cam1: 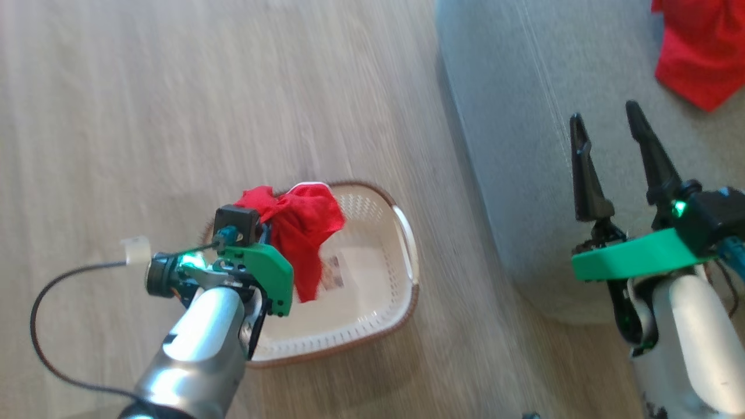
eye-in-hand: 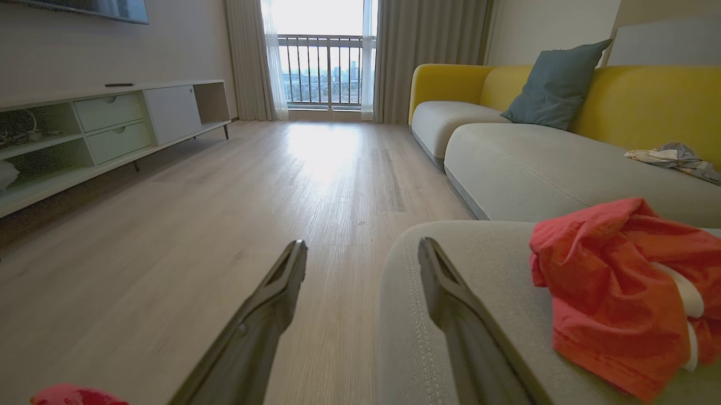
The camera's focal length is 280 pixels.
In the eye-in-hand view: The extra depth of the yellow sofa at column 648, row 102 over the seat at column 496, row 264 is 2.0ft.
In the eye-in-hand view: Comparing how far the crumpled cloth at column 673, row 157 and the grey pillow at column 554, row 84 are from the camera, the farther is the grey pillow.
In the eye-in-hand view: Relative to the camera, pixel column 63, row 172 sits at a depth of 3.9ft.
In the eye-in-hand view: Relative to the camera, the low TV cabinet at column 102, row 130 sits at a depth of 4.1ft.
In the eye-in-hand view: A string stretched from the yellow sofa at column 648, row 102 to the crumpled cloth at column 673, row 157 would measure 1.2ft.
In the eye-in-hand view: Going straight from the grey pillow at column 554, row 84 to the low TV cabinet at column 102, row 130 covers 7.1ft.
